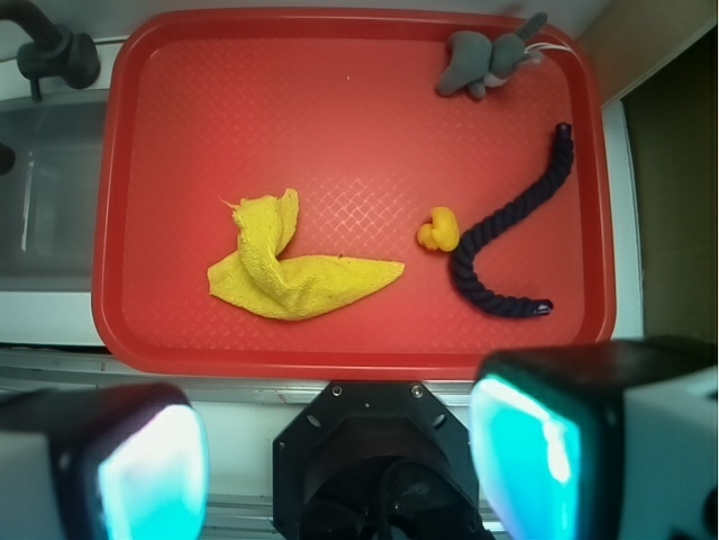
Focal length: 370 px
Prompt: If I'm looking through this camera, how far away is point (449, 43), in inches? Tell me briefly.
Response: It's about 11.7 inches away.

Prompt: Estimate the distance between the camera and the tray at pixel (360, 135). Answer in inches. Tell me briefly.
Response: 11.7 inches or so.

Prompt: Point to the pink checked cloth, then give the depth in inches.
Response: I don't see the pink checked cloth anywhere in the frame.

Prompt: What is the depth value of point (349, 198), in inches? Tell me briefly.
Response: I'd say 11.5 inches.

